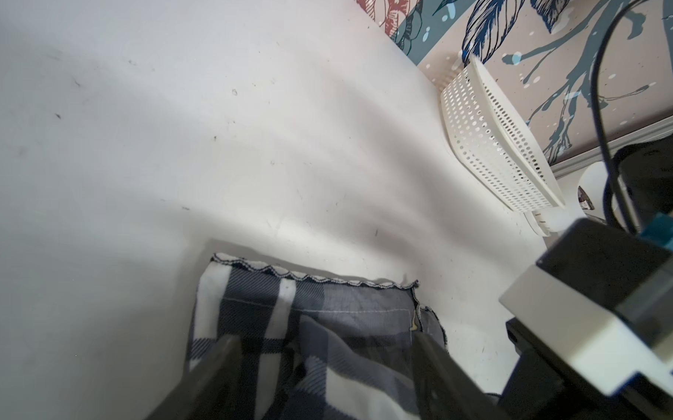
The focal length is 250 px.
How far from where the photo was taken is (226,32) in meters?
0.206

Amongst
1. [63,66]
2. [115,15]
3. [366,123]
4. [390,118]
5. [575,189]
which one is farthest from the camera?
[575,189]

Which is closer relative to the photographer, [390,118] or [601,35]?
[390,118]

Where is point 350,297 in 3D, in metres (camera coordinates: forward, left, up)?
(0.185, -0.010, -0.059)

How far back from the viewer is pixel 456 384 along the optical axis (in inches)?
2.63

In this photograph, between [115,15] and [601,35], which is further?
[601,35]

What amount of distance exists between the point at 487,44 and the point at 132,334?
0.687 meters

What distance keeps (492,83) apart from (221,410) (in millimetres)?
702

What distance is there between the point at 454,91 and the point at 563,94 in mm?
347

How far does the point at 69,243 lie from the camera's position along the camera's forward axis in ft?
0.335

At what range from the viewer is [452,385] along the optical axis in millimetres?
67

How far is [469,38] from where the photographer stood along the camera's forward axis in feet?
1.676

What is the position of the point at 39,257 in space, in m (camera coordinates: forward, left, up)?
(0.095, 0.119, -0.018)

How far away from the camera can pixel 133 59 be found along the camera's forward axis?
0.480 ft

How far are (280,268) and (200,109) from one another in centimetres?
11.4

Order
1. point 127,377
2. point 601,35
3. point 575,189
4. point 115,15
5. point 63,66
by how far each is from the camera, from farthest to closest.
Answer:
point 575,189, point 601,35, point 115,15, point 63,66, point 127,377

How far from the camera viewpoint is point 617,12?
0.475m

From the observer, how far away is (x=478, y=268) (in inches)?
14.21

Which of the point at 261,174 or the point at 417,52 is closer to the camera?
the point at 261,174

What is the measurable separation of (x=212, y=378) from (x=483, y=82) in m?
0.683

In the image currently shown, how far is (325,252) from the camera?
0.190 m

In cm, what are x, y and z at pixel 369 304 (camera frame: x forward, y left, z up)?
(19.4, -2.5, -6.8)
